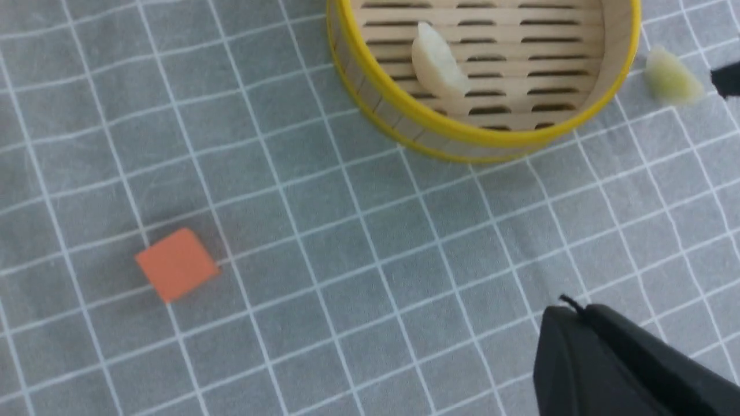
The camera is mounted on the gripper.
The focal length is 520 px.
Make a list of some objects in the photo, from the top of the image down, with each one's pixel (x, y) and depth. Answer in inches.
- white oblong object: [435, 66], 14.8 in
- yellow bamboo steamer basket: [537, 70], 15.5 in
- pale green object: [671, 82], 17.4 in
- orange block: [178, 263], 12.8 in

